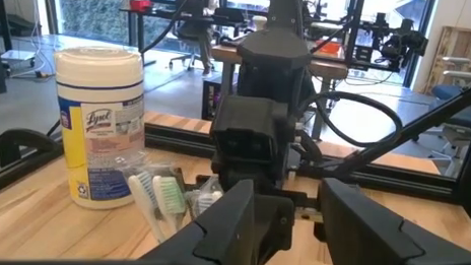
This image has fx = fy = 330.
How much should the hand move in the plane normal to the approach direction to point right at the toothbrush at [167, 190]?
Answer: Left by 8.6 cm, down by 7.8 cm
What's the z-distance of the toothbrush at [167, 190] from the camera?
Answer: 26.5 cm
